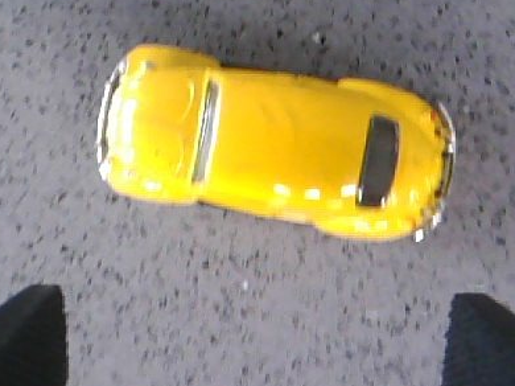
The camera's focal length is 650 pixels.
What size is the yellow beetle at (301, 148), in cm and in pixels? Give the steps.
Real span ≈ 11.4 cm
Edges: (99, 114), (450, 174)
Span in the image = √((450 − 99)² + (174 − 114)²) = 356 px
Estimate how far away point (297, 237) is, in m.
0.221
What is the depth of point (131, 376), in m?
0.228
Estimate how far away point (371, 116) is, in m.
0.189
